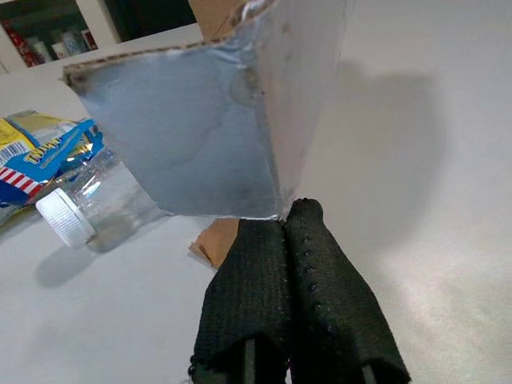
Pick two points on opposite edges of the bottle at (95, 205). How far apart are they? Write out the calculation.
True size ~ 4.4 cm
Edges: (74, 179), (123, 240)
Size in the image = sqrt((123 - 74)**2 + (240 - 179)**2) = 78 px
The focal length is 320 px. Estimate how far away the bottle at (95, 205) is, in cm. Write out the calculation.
Depth = focal length * true size / size in the image = 320 * 4.4 / 78 = 18.1 cm
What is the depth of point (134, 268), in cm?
16.3
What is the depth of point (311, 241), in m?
0.074
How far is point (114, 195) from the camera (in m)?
0.189
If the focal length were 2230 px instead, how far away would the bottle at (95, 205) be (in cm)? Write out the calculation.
Depth = focal length * true size / size in the image = 2230 * 4.4 / 78 = 125.8 cm
